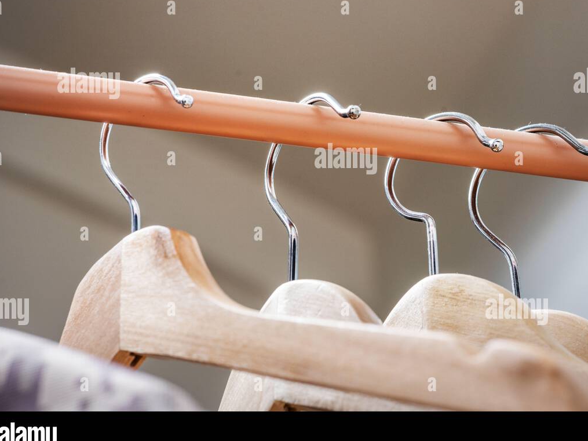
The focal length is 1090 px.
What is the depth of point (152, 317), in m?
0.360
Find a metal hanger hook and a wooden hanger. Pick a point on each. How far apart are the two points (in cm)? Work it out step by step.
Metal hanger hook: pixel (270, 177), depth ≈ 48.3 cm
Wooden hanger: pixel (302, 350), depth ≈ 32.5 cm
Gap in the image plane ≈ 5.7 cm
Depth gap = 48.3 - 32.5 = 15.8 cm
Straight-line distance = √(gap in the image plane² + depth gap²) = √(5.7² + 15.8²) = 16.8 cm
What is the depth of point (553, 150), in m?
0.470
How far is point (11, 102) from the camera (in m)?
0.412
